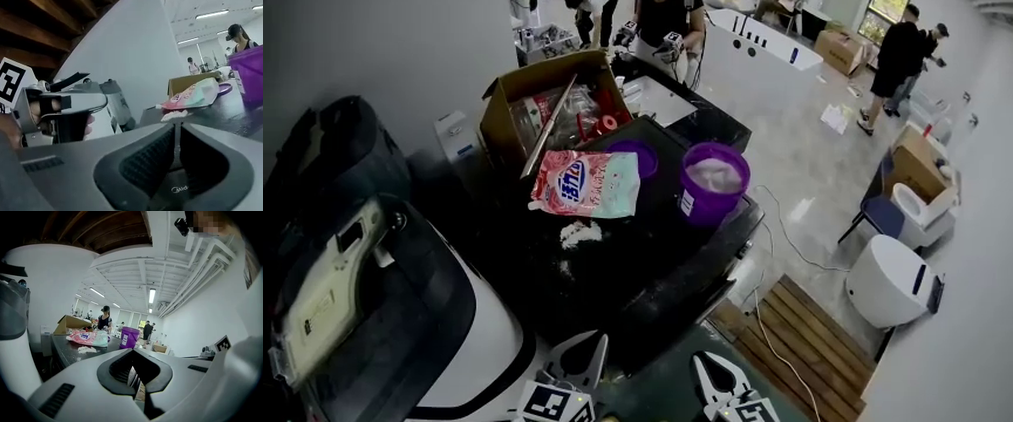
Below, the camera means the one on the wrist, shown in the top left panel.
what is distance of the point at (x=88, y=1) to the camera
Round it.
About 1.2 m
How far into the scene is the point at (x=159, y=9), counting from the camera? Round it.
About 1.4 m
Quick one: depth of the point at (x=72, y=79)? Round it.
About 0.6 m
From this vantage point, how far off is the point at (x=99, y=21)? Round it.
About 1.5 m
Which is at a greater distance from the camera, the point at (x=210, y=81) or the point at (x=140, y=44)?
The point at (x=140, y=44)
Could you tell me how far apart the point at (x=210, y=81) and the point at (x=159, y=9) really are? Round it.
About 1.5 m
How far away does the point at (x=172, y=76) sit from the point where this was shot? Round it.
About 1.6 m
